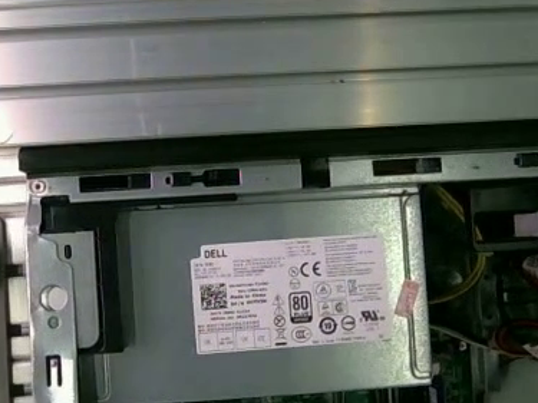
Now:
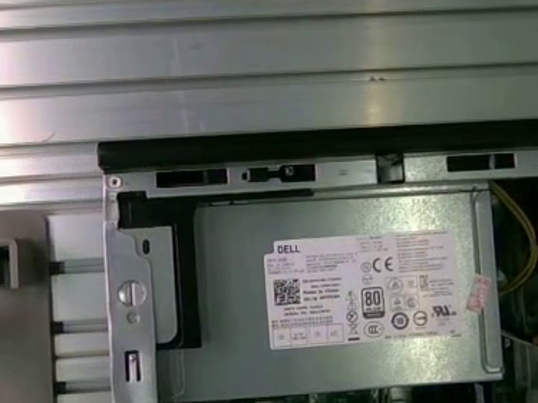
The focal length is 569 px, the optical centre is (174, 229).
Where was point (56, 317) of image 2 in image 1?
[13, 320]
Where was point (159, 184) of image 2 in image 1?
[82, 188]
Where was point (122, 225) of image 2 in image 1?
[44, 230]
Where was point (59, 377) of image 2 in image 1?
[16, 380]
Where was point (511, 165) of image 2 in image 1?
[438, 169]
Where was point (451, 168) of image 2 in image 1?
[377, 172]
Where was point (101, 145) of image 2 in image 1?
[26, 150]
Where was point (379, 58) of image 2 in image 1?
[334, 60]
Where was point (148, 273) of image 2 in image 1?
[70, 278]
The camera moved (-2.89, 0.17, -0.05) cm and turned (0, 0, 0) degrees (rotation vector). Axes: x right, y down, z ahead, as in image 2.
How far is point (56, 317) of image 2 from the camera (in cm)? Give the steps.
Match in image 1: (13, 320)
Lens distortion: small
Corrected for the turn = (13, 320) rotated by (0, 0, 0) degrees = (13, 320)
Parallax in x = 13 - 56 = -43 px
Pixels from centre = 13 - 174 = -161 px
Depth = (focal length * move right - pixels from centre * move ahead) / parallax = (569 * (-2.89) - (-161) * (-0.05)) / (-43) = (-1644.41 - 8.05) / (-43) = -1652.46 / (-43) = 38.4 cm
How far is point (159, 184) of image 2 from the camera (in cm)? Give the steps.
Match in image 1: (82, 188)
Lens distortion: small
Corrected for the turn = (82, 188) rotated by (0, 0, 0) degrees = (82, 188)
Parallax in x = 82 - 159 = -77 px
Pixels from centre = 82 - 174 = -92 px
Depth = (focal length * move right - pixels from centre * move ahead) / parallax = (569 * (-2.89) - (-92) * (-0.05)) / (-77) = (-1644.41 - 4.6) / (-77) = -1649.01 / (-77) = 21.4 cm
